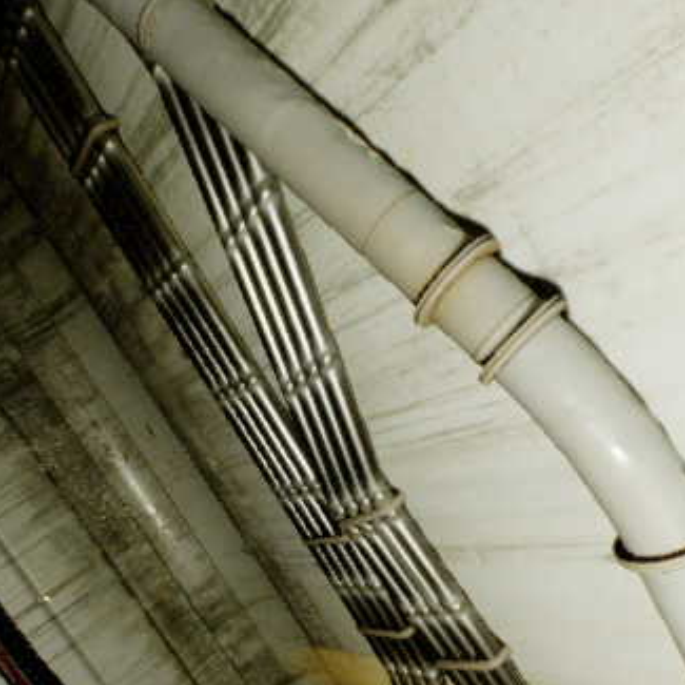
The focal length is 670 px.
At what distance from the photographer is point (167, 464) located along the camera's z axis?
4385 mm

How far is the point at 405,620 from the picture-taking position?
10.7 ft

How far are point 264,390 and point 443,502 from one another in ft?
3.26

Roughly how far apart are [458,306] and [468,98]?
1.84ft

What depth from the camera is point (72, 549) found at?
406 cm

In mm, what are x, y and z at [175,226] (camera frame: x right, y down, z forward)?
(-767, -504, 3202)

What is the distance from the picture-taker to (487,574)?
2.79 m

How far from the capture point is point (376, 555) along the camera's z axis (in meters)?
3.08

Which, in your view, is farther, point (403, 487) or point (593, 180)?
point (403, 487)

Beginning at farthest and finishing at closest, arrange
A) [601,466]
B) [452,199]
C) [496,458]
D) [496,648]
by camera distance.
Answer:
[496,648] > [496,458] > [452,199] > [601,466]

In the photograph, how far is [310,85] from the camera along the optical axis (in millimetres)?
2331

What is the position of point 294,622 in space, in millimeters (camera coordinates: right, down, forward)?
(-331, 1930, 4362)

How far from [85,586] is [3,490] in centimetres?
78

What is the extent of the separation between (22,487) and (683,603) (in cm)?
366

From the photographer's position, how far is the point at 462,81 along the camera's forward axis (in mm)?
1974

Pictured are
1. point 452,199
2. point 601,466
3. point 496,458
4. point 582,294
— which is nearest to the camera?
point 601,466

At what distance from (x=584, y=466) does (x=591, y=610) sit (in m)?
0.95

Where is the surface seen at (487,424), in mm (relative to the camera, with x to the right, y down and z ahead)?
(524, 311, 2431)

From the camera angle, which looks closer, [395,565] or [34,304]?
[395,565]

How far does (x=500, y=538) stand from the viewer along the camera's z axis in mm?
2641

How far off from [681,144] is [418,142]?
74cm

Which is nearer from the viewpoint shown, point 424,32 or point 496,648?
point 424,32

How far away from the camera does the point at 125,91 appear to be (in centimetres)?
301
